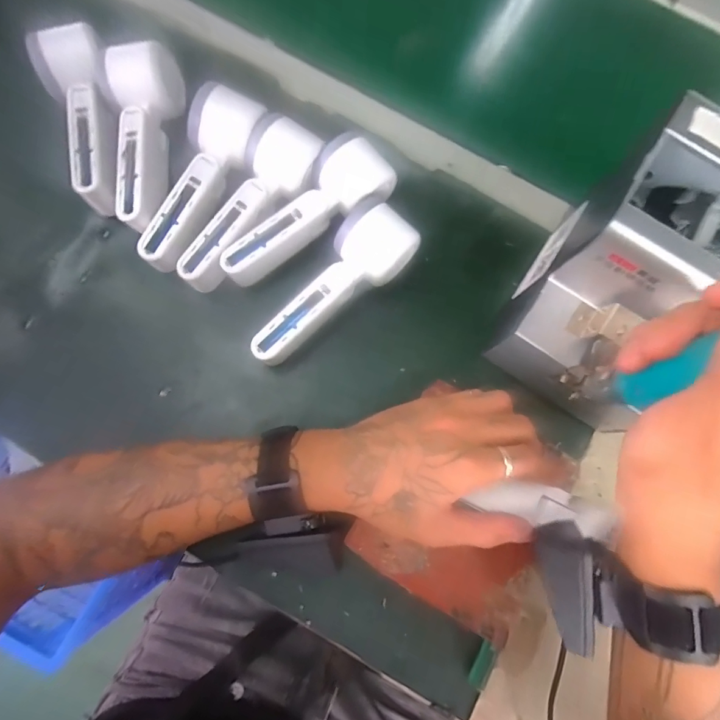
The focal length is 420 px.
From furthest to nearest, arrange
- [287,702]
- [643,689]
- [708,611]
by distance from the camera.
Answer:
[287,702] → [643,689] → [708,611]

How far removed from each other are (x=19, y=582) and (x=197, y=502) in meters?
0.108

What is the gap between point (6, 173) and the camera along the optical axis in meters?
0.633

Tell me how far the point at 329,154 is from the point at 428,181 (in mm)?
97

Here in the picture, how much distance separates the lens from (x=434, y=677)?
1.054 feet

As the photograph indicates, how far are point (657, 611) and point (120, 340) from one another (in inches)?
17.47

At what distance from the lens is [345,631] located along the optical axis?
1.061 feet

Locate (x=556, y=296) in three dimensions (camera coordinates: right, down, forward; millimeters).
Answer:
(142, -46, 305)

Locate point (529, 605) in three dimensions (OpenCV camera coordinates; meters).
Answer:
(0.134, 0.194, 0.331)

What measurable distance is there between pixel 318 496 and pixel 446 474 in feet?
0.276

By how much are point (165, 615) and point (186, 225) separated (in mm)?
410

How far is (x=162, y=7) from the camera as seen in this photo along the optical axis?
1.300 feet

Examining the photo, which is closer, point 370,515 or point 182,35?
point 370,515

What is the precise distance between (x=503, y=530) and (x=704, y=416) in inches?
5.67

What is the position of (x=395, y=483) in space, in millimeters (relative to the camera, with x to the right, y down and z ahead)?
(22, 77, 262)

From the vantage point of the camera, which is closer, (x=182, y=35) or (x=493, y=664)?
(x=493, y=664)

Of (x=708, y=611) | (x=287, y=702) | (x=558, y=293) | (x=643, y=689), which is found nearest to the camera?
(x=708, y=611)

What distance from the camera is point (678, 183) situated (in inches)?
11.24

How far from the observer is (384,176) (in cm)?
35.7

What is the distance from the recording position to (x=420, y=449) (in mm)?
259

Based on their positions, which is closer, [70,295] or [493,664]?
[493,664]

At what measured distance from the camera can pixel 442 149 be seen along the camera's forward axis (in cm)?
42.2

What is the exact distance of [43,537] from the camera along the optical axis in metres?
0.256
